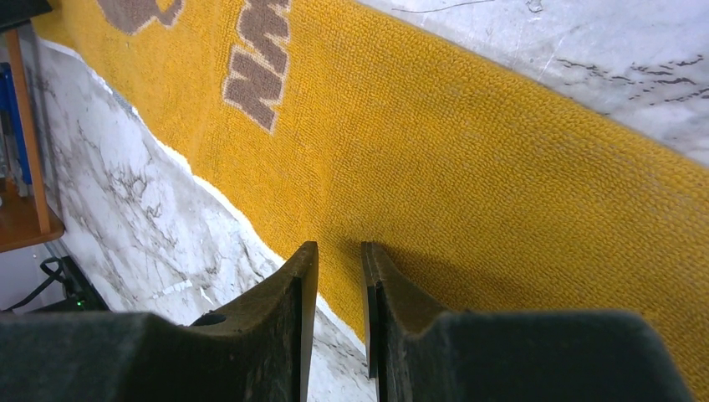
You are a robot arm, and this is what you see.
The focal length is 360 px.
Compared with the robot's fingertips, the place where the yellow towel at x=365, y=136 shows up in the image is higher.
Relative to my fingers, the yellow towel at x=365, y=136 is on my right.
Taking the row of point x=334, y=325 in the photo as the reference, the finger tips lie above it.
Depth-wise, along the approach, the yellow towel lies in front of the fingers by 2.8 centimeters.
